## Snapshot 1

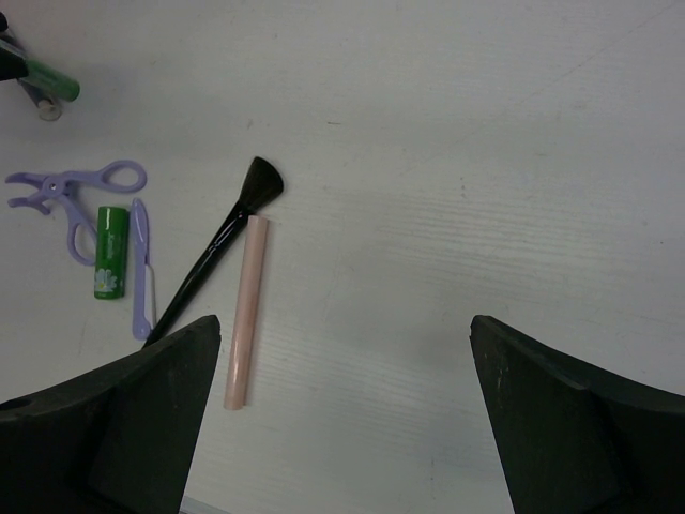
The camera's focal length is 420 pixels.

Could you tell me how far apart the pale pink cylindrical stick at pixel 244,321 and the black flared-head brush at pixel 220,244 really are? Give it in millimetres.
56 mm

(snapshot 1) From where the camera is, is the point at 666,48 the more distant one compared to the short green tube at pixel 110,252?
nope

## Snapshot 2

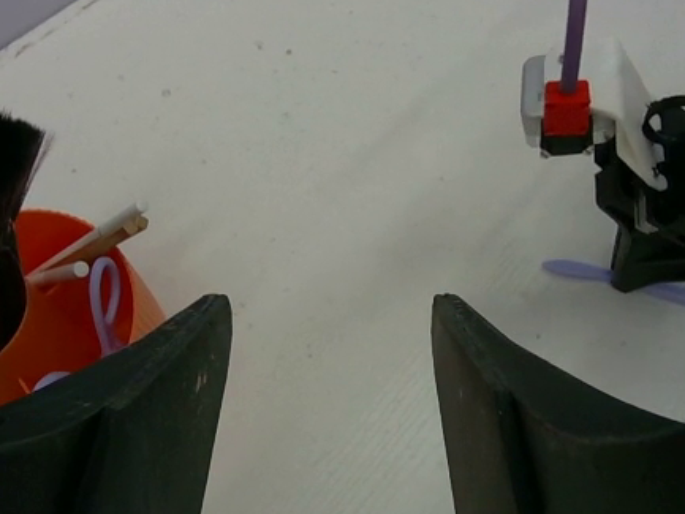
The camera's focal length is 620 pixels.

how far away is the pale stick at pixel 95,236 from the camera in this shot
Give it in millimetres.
313 mm

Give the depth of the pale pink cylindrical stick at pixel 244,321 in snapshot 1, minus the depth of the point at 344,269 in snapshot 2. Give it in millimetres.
-143 mm

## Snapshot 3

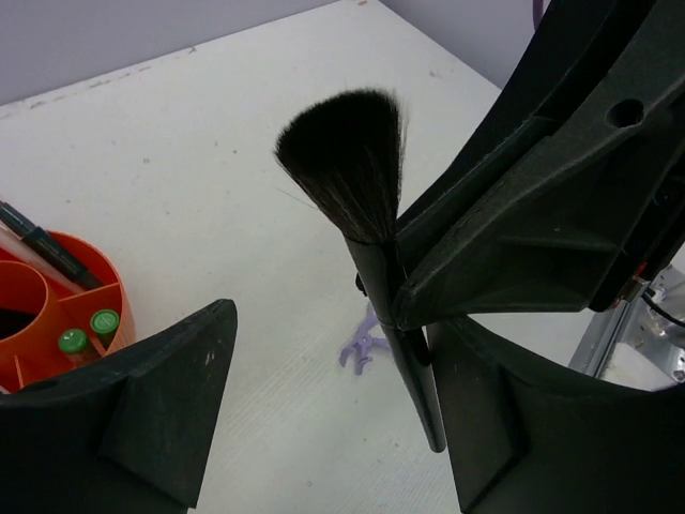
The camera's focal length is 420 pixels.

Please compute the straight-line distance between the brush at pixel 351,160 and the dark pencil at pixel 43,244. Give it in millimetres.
334 mm

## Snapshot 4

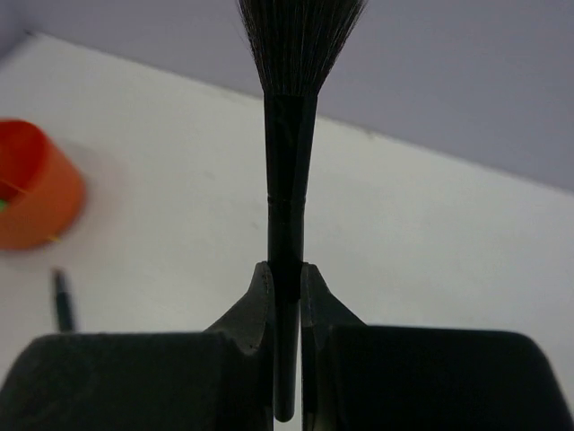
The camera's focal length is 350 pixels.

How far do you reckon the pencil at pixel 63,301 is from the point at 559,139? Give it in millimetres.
625 mm

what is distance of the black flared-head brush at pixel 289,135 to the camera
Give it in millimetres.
117 mm

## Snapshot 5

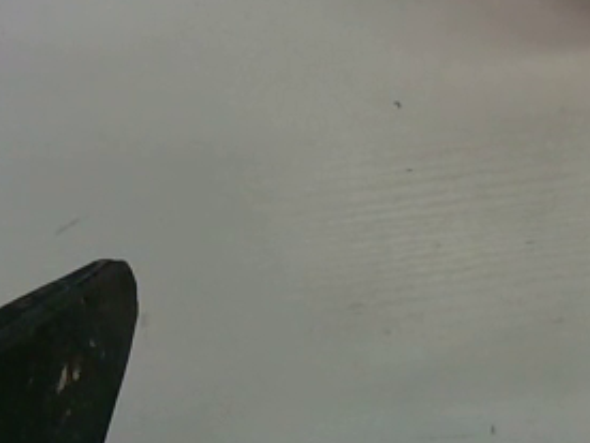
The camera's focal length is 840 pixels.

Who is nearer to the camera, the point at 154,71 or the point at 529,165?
the point at 529,165

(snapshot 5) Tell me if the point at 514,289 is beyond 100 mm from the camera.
yep

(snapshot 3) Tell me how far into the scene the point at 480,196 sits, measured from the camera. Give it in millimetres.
118 mm

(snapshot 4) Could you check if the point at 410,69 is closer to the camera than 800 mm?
yep

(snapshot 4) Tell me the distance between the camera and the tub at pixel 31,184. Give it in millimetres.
420 mm

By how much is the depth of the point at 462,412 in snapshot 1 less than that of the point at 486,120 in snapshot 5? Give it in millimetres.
40 mm

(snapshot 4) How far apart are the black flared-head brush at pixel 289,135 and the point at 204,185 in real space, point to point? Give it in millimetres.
415 mm

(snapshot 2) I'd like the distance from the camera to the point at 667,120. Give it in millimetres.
301 mm

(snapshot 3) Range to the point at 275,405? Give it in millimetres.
395 mm

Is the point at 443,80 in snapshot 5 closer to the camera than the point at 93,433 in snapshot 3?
nope

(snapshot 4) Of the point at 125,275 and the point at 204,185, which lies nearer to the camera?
the point at 125,275

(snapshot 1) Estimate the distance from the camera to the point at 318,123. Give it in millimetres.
284 mm

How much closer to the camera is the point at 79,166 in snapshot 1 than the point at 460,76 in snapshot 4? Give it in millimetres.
66 mm

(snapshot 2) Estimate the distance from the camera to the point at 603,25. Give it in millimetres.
515 mm

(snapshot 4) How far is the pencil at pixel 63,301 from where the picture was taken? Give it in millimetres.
428 mm

